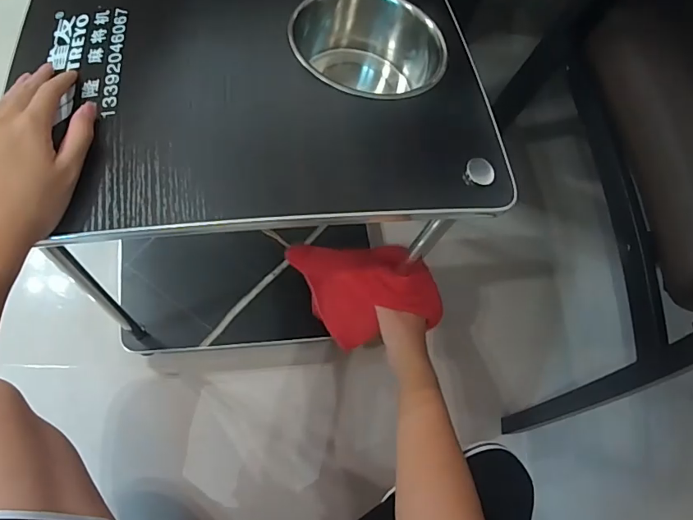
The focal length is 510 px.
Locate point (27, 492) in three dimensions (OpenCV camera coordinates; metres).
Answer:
(-0.290, 0.216, 0.362)

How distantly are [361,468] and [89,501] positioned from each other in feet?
1.485

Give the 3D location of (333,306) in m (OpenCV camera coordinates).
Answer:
(-0.017, 0.061, 0.663)

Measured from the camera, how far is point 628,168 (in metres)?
0.527

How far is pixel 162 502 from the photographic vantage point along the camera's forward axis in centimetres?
68.4

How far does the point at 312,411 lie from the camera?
2.565 feet

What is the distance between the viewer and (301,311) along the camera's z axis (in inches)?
29.09

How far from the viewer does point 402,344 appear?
553 millimetres

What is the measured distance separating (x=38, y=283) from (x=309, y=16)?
0.694 m

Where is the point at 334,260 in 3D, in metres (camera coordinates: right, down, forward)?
(-0.015, 0.001, 0.626)

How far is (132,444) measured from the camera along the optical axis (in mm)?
697

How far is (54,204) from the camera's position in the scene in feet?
0.923

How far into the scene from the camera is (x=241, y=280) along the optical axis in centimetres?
75.1

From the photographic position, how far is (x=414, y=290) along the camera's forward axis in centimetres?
57.0
